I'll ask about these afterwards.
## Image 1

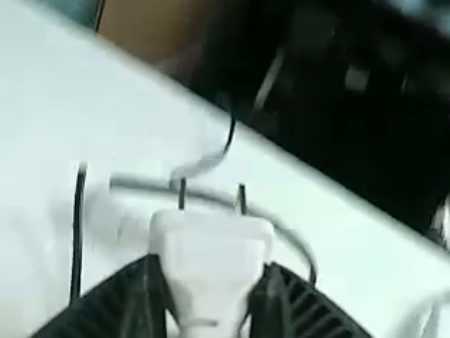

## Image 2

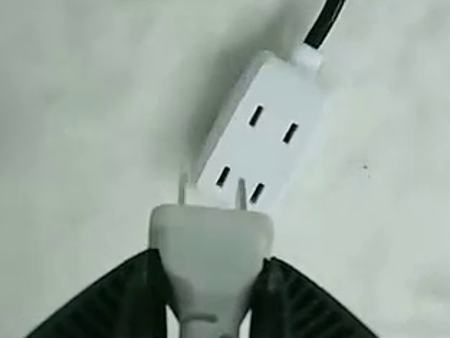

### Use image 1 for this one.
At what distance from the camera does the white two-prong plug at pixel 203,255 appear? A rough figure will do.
133 mm

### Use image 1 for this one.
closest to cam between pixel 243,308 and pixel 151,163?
pixel 243,308

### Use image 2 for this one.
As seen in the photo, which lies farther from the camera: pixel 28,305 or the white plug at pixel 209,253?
pixel 28,305

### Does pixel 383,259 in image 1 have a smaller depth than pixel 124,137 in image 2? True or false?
false

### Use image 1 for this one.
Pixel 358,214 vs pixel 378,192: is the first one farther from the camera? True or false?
false

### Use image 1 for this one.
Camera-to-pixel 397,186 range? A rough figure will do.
1601 mm

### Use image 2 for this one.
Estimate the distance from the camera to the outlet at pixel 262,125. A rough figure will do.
218 mm

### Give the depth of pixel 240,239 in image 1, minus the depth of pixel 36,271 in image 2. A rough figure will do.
-99 mm

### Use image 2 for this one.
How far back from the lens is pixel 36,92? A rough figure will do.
223 mm

